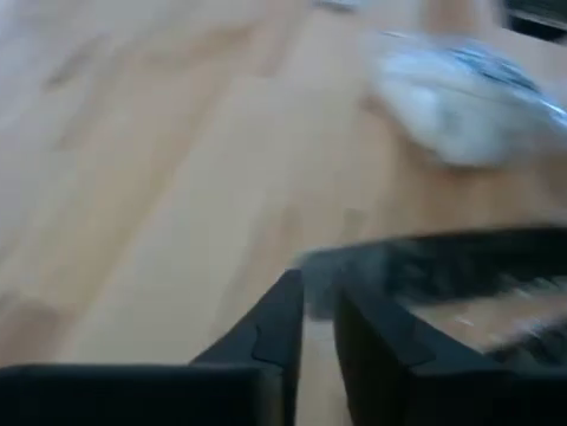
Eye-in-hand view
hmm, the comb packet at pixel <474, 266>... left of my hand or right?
Right
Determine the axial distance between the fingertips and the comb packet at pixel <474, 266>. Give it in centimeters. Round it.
4 cm
